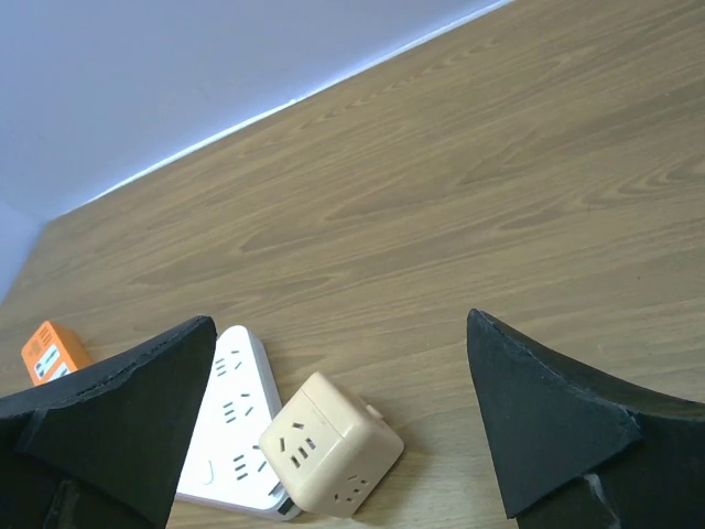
Input: What is the 3D position of the white triangular power strip relative to the camera, given as x, y, z in centimeters with axes x forward, y left, z up?
Output: (28.7, 8.5, -13.7)
Input: Starting at the gripper's fingertips, how far do you go along each camera axis (x forward, y left, z up) to get to the tan cube adapter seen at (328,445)? Answer in centimeters as x, y, z.
Output: (8.4, 0.9, -7.7)
